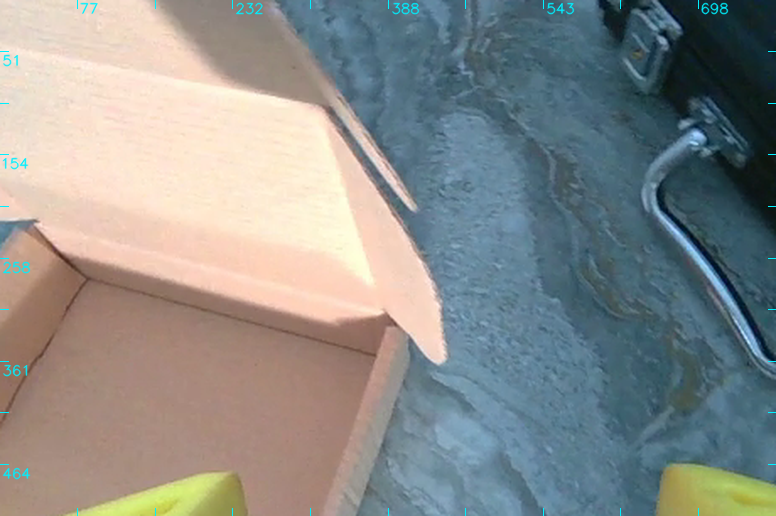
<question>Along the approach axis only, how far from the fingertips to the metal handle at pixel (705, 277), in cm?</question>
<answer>15.7 cm or so.</answer>
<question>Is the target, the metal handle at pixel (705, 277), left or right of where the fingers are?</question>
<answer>Right, I think.</answer>
